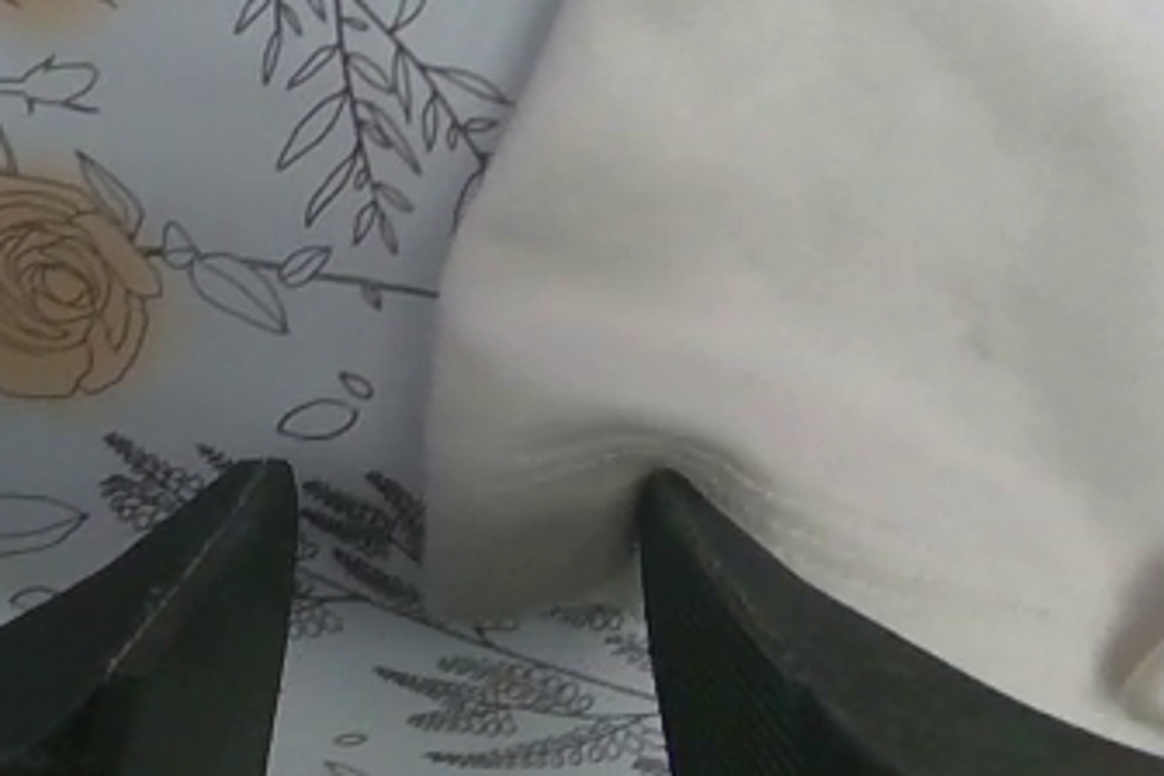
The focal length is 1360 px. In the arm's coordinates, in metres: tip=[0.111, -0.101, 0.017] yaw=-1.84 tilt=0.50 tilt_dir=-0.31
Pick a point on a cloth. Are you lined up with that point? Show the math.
Cloth: pixel (1054, 136)
Spot straight below the gripper: (455, 502)
Error right in the image ≈ 0.058 m
Error up in the image ≈ 0.042 m
Image right, in the arm's axes = (cos(yaw), sin(yaw)) = (cos(-1.84), sin(-1.84)) = (-0.266, -0.964)
Image up, in the arm's axes = (-sin(yaw), cos(yaw)) = (0.964, -0.266)
Move = error right · image right + error up · image up = 0.058 · (-0.266, -0.964) + 0.042 · (0.964, -0.266) = (0.025, -0.067) m
Target = tip + move = (0.111, -0.101) + (0.025, -0.067) = (0.136, -0.168) m
Distance to move = √(0.025² + (-0.067)²) = 0.072 m
Lined up (within 0.02 m)? 0.072 ≥ 0.02, so no
